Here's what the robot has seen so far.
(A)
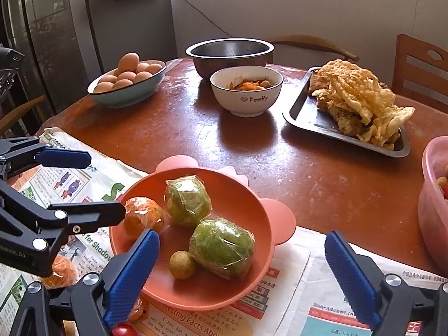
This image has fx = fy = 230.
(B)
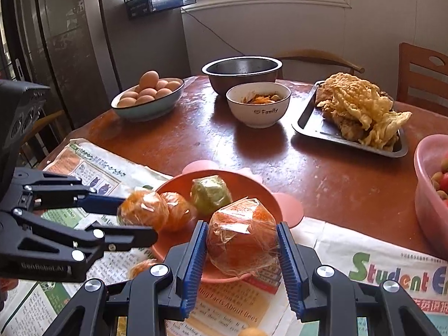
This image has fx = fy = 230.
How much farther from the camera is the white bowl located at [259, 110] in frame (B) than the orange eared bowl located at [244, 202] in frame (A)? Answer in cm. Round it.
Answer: 14 cm
